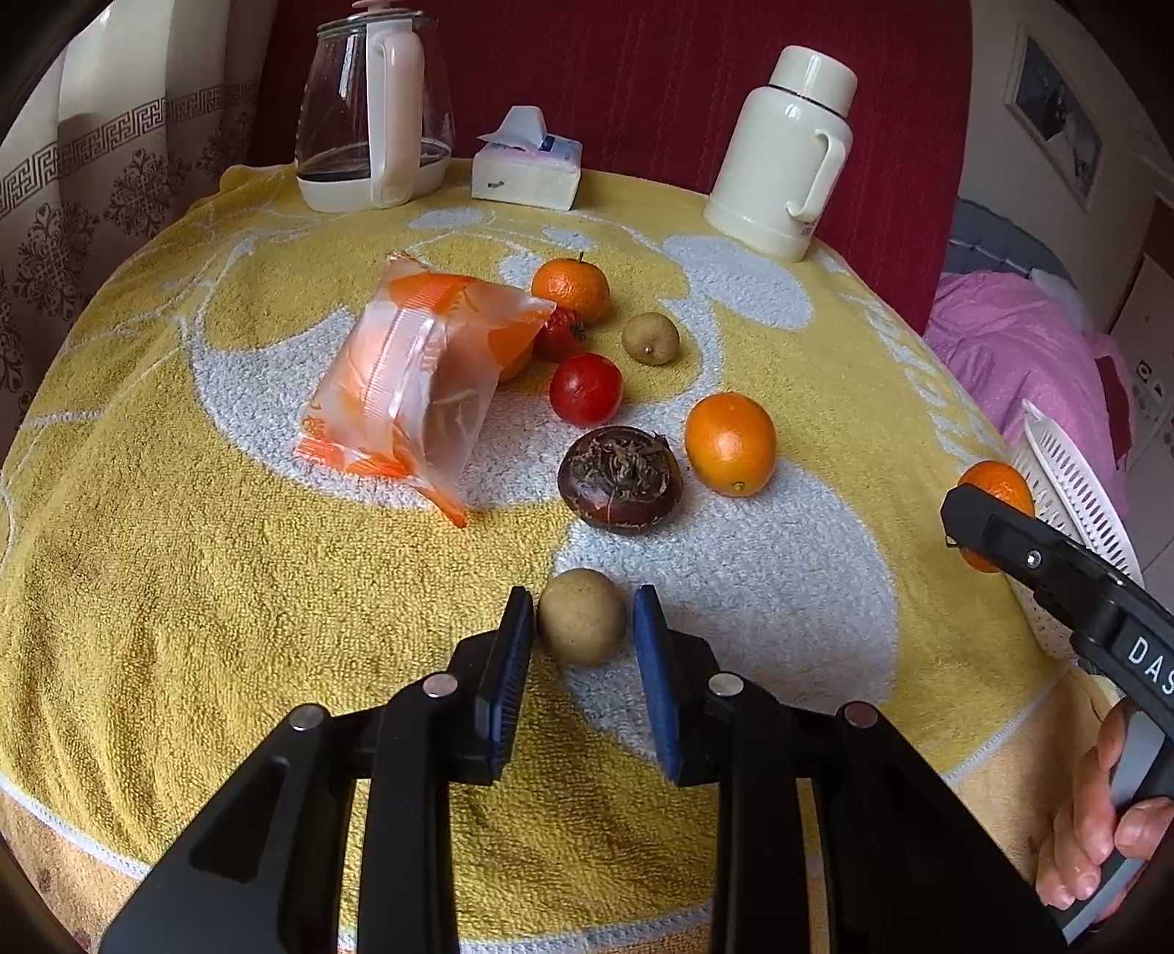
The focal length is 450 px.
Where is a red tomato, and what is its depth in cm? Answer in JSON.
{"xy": [585, 385], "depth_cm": 17.1}
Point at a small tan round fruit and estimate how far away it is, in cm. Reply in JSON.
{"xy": [580, 604], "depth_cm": 11.5}
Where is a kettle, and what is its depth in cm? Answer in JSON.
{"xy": [792, 137], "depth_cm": 30.1}
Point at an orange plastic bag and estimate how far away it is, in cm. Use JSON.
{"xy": [401, 402], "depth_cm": 12.4}
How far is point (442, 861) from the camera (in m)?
0.043
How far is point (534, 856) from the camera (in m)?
0.085
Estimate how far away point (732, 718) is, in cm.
7.0
